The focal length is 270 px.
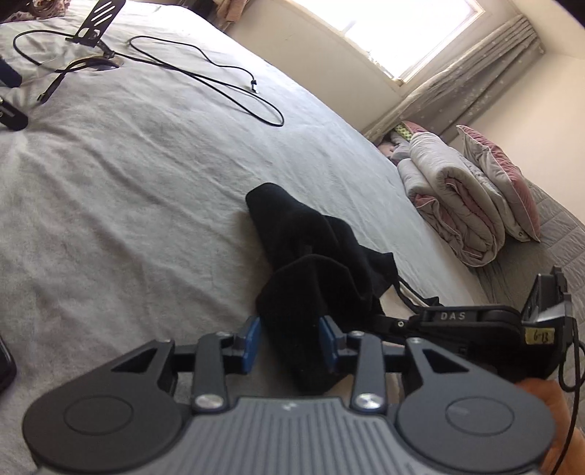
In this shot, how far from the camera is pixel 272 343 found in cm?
16.1

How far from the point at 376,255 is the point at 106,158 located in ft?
1.036

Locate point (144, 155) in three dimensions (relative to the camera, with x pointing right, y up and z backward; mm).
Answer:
(-120, 85, -194)

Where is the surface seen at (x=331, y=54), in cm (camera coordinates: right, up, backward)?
(34.7, 161.9, -172.4)

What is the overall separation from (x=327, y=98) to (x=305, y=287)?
2.247 meters

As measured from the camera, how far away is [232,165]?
0.271 metres

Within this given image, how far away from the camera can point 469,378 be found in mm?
59

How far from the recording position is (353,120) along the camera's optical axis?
2.047m

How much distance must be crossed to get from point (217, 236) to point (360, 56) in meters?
2.290

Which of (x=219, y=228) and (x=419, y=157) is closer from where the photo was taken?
(x=219, y=228)

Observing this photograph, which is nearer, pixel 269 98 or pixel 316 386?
pixel 316 386

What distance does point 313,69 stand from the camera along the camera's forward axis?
1812mm

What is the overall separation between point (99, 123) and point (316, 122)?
2.058ft

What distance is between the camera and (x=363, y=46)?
1738mm

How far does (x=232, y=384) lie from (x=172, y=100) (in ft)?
1.057

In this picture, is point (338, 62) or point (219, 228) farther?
point (338, 62)

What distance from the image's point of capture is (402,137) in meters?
1.752

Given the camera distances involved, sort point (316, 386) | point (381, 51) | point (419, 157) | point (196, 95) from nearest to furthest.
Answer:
point (316, 386)
point (196, 95)
point (419, 157)
point (381, 51)

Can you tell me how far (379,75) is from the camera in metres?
1.780

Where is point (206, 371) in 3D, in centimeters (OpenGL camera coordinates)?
(-2.4, -3.3, -7.3)

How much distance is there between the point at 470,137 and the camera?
1.036 meters

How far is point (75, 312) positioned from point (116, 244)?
0.050m

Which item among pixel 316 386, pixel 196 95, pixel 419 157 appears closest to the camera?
pixel 316 386
